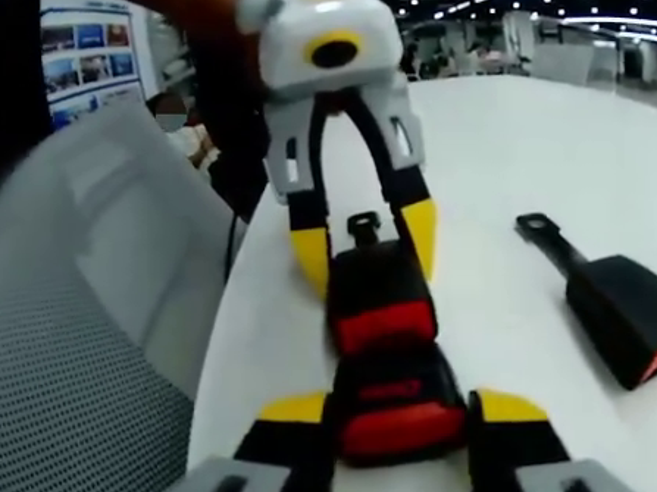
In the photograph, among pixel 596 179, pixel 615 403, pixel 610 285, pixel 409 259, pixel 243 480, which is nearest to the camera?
pixel 243 480

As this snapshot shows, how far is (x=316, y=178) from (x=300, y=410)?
0.13 m

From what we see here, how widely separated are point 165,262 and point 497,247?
23.9 centimetres

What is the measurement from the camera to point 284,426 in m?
0.08

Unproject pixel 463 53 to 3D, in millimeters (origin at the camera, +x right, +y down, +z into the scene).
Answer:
(2171, -3449, 4309)

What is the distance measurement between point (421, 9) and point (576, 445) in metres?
6.51

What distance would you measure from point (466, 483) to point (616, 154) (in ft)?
1.45

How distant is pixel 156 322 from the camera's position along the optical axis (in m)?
0.18

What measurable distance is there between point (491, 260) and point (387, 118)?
0.11 meters

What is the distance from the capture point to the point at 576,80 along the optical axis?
2.875 feet

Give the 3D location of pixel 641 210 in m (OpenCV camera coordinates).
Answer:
(0.270, -0.037, 0.167)

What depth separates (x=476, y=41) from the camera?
4.35 m

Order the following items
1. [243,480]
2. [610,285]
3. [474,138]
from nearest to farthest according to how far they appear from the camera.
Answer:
[243,480] → [610,285] → [474,138]

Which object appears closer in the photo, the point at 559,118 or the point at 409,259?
the point at 409,259

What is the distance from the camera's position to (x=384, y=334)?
0.13 m

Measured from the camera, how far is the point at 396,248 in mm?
175

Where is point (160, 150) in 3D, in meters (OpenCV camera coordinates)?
(-0.163, -0.089, 0.255)

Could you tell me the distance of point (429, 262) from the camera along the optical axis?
0.18 m

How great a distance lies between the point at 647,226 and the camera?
150 millimetres

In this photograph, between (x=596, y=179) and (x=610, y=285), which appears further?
(x=596, y=179)

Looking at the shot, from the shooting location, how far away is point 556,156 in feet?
0.96

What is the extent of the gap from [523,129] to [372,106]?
1.249 ft
